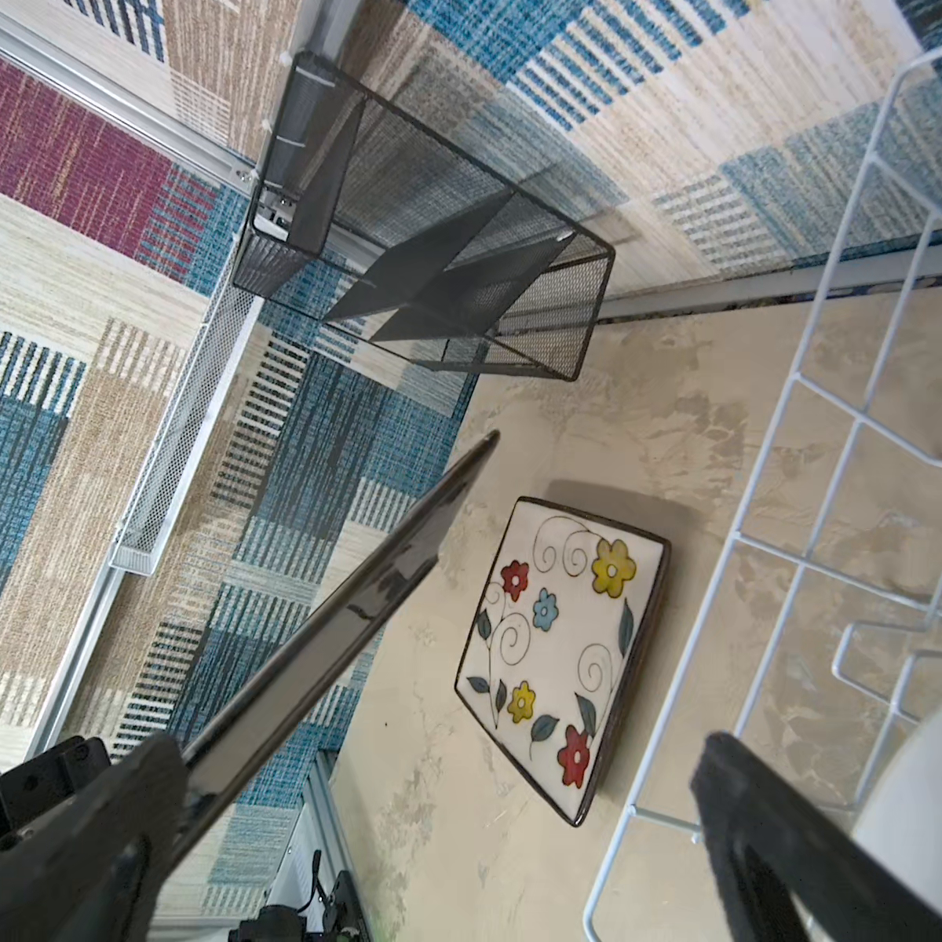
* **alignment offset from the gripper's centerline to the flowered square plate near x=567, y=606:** right by 0.11 meters; down by 0.23 meters
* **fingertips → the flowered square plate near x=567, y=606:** 0.40 meters
